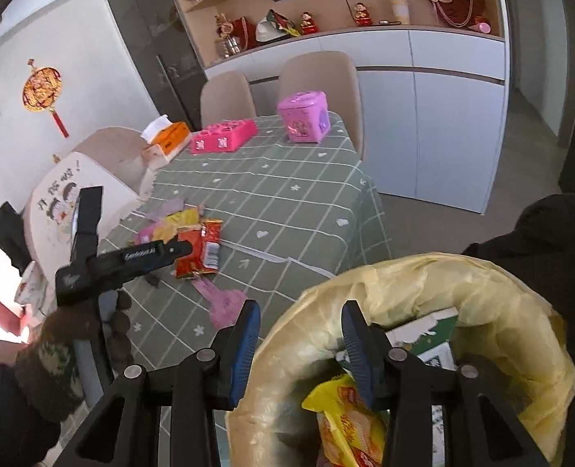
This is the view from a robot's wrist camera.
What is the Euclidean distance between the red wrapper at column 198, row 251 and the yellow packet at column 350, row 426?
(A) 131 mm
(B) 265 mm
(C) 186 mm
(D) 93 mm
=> (B) 265 mm
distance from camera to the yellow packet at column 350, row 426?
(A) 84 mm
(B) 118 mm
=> (B) 118 mm
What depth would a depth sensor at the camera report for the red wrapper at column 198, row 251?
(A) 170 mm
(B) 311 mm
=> (B) 311 mm
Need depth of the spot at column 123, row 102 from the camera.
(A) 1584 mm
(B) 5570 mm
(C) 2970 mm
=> (A) 1584 mm
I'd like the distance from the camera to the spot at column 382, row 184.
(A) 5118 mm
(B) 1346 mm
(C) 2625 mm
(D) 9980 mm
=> (B) 1346 mm
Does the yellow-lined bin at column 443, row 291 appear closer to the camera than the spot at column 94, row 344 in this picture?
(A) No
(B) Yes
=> (B) Yes
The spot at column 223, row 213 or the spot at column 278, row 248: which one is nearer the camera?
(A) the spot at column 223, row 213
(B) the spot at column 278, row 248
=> (B) the spot at column 278, row 248
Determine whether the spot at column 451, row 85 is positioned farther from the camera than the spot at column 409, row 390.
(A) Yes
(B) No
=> (A) Yes
